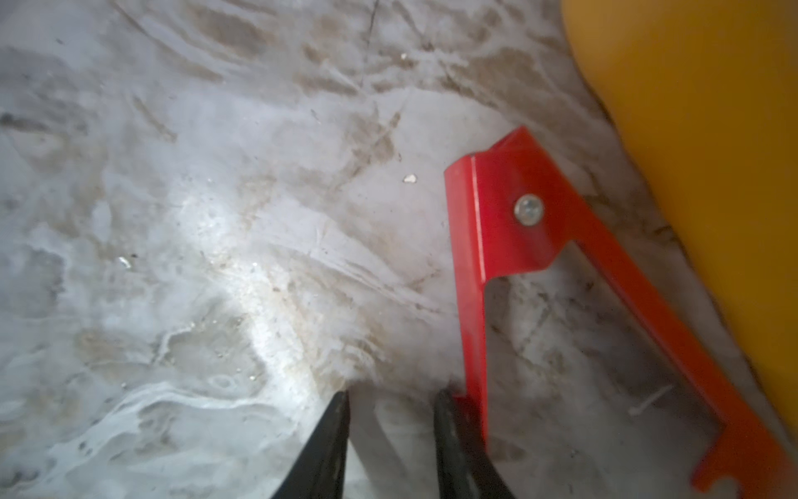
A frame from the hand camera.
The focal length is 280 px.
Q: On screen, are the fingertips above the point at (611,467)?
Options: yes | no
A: yes
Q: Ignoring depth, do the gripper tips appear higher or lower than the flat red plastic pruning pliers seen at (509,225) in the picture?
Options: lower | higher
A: lower
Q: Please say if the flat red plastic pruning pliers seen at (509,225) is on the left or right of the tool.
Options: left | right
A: right
